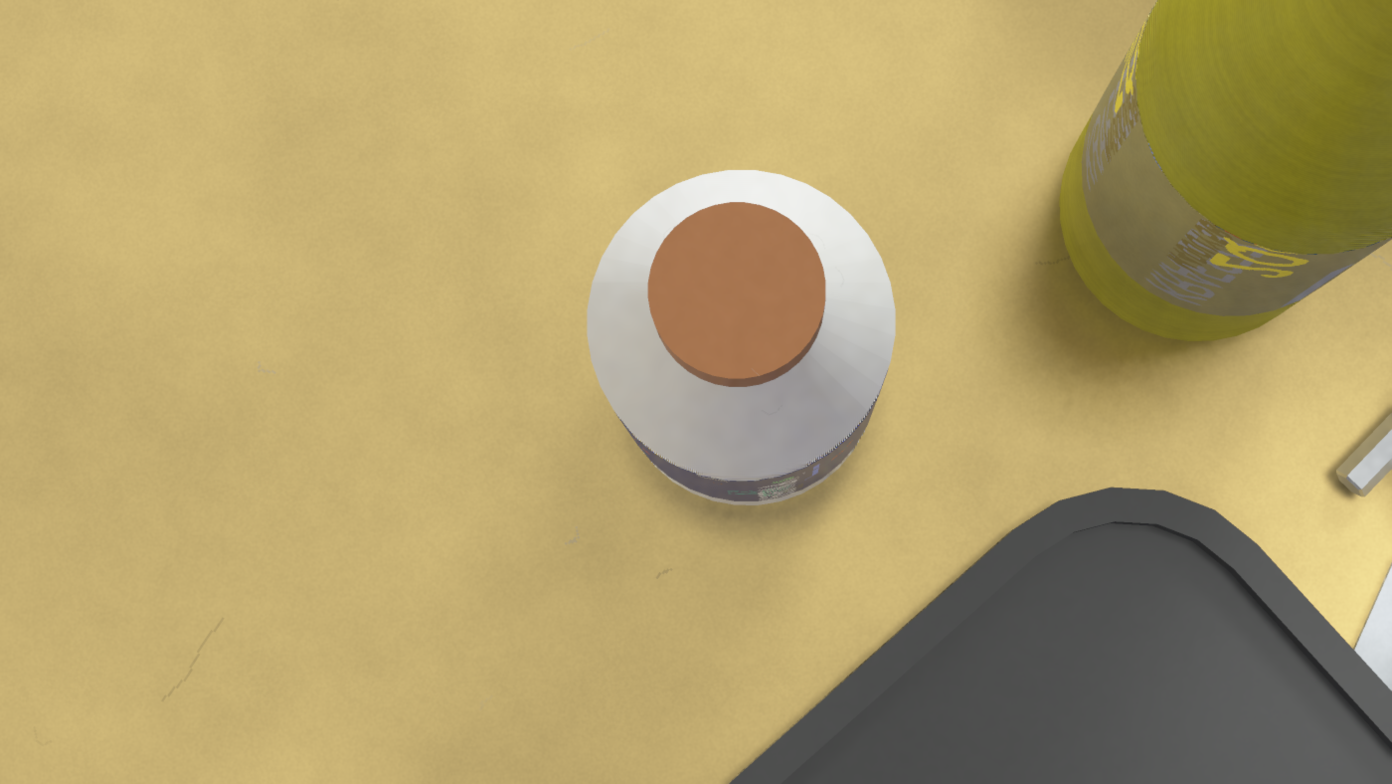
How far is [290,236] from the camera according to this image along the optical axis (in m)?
0.532

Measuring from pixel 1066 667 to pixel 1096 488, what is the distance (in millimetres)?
40

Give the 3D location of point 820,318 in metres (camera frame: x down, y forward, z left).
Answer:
(-0.012, 0.398, -0.021)

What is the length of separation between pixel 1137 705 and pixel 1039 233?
0.105 m

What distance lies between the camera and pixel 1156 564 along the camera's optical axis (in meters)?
0.512

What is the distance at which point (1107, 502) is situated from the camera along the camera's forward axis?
50.7cm

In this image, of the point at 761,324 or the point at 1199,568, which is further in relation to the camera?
the point at 1199,568

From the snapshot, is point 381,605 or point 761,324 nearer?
point 761,324

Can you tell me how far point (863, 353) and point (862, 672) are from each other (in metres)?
0.102

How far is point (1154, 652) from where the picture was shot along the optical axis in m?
0.510

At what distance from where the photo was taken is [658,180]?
1.740ft

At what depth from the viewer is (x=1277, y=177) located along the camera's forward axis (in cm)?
37.7

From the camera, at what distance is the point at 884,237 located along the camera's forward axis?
1.730 ft

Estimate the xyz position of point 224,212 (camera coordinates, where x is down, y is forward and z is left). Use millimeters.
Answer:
(-40, 533, 106)

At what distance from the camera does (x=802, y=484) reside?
48.9 centimetres

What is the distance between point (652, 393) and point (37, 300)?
17.8 centimetres

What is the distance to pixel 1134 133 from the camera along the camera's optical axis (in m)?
0.419

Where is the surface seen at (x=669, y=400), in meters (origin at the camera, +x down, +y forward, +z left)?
(0.002, 0.423, 0.005)

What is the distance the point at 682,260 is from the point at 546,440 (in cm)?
13.3

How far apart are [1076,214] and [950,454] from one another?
0.197 ft
